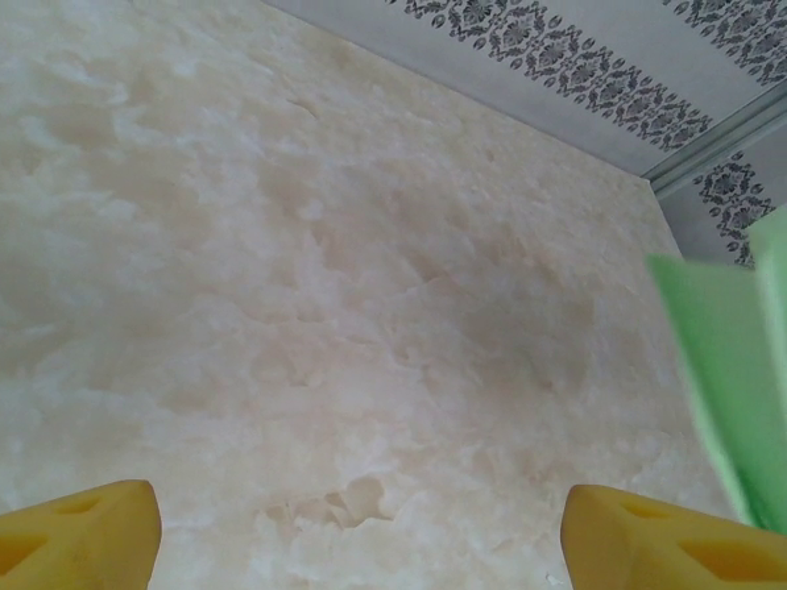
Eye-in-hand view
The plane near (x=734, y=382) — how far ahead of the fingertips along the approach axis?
Looks like 116 millimetres.
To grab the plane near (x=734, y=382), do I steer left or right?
From what I can see, right.
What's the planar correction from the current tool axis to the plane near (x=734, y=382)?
You'd move 159 millimetres to the right and 48 millimetres down.
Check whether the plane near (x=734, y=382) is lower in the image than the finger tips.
No.
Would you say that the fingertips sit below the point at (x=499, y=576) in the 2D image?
No.
